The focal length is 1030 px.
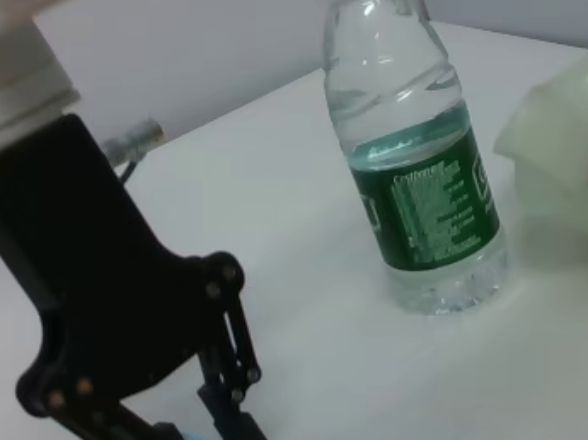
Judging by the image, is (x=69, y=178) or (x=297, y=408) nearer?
(x=69, y=178)

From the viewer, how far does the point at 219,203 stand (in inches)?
28.01

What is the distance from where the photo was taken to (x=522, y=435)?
1.280 ft

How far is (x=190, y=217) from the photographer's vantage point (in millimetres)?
709

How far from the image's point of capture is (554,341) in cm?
43.4

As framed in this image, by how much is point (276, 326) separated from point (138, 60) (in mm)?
407

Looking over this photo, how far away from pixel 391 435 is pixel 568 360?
80 millimetres

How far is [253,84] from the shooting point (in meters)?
0.909

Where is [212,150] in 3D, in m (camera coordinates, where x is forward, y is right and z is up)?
(0.815, -0.063, 0.054)

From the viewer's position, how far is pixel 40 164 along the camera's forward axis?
0.319m

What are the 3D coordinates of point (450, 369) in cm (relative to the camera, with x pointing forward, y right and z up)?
(44.5, 6.8, -6.5)

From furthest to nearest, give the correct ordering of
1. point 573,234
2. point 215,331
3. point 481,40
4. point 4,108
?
1. point 481,40
2. point 573,234
3. point 215,331
4. point 4,108

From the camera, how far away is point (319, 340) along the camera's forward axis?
0.506 meters

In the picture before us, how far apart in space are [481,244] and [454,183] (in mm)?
35

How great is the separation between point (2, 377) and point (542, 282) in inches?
12.18

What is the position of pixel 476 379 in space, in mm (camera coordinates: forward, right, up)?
(431, 77, -68)

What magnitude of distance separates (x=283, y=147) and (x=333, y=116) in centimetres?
30.9

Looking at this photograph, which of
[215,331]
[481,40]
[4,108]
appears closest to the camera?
[4,108]

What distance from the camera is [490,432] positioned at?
39.8cm

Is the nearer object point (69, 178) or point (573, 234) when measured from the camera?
point (69, 178)

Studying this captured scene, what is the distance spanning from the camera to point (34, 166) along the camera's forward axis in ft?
1.044

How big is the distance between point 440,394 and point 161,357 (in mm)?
137
